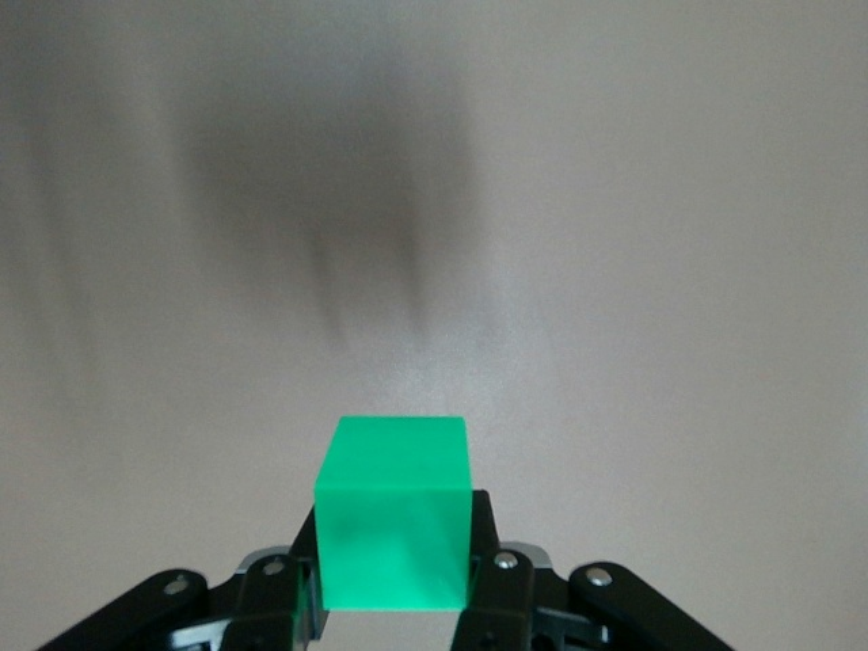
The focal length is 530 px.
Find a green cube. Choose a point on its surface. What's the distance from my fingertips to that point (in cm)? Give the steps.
Where the fingertips would meet: pixel (402, 518), depth ~ 16.4 cm
Green cube: pixel (393, 491), depth ~ 11.2 cm
Ahead = object depth - fingertip depth = 11.2 - 16.4 = -5.2 cm
Right of the fingertips ~ 0.2 cm
Down from the fingertips ~ -2.5 cm
Distance = sqrt(ahead**2 + right**2 + down**2) = sqrt((-5.2)**2 + 0.2**2 + (-2.5)**2) = 5.8 cm
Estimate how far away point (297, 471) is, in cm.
29.1
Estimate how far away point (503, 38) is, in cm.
25.5
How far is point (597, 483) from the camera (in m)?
0.301
